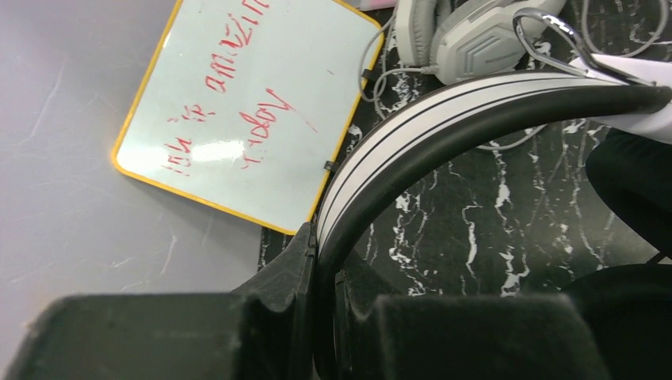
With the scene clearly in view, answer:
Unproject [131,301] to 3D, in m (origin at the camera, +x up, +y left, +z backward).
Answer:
(-0.011, 0.019, -0.033)

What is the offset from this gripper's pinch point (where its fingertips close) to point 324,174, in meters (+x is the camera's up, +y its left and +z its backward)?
(0.046, 0.006, -0.367)

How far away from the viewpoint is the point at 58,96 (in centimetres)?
39.4

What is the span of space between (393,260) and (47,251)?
403 mm

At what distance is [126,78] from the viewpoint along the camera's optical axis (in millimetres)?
460

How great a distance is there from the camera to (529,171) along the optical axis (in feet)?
1.255

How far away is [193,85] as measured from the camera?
0.456 m

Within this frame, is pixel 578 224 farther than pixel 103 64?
No

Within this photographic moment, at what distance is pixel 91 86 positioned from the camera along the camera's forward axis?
423mm

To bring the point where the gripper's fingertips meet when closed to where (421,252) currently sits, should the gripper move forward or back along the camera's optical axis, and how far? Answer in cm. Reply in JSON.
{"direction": "forward", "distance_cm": 28.0}

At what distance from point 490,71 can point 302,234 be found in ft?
1.206

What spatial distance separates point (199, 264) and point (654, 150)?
20.94 inches

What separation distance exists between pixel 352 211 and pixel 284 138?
1.372ft

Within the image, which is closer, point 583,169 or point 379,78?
point 583,169

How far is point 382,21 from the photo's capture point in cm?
55.8

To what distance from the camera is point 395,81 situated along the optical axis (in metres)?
0.519

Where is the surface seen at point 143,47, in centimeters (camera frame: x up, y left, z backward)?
(20.8, 26.6, -48.2)

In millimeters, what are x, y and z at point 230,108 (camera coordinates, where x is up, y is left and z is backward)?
(118, 137, -472)

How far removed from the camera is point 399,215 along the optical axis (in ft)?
1.509

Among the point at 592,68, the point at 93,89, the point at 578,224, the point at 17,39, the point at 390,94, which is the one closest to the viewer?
the point at 592,68

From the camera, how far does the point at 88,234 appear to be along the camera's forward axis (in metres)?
0.408

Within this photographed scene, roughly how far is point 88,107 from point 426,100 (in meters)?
0.464

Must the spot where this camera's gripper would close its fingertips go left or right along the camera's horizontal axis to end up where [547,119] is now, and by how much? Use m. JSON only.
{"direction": "right", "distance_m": 0.056}

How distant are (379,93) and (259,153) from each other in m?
0.204

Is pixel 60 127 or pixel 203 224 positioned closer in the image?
pixel 60 127

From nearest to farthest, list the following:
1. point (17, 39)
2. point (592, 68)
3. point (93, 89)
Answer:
point (592, 68) → point (17, 39) → point (93, 89)

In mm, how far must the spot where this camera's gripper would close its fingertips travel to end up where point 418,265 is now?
309
